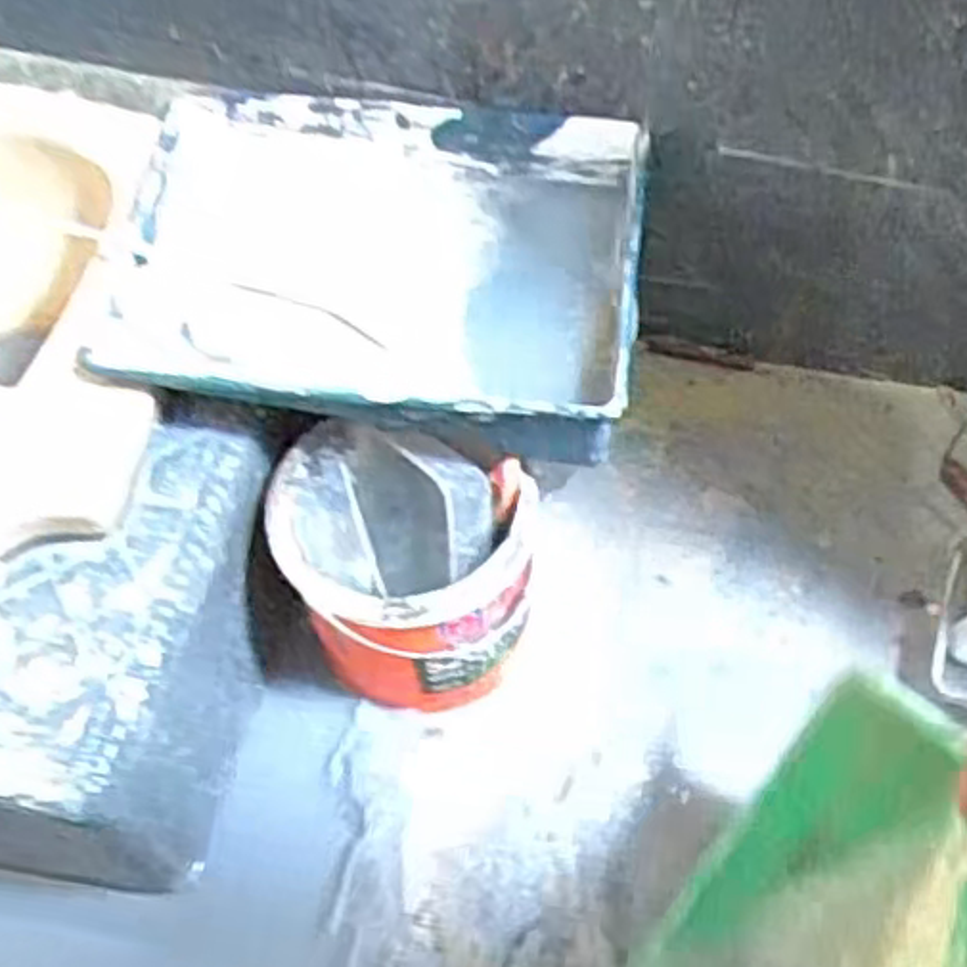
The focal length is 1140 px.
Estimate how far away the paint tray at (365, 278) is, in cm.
82.8
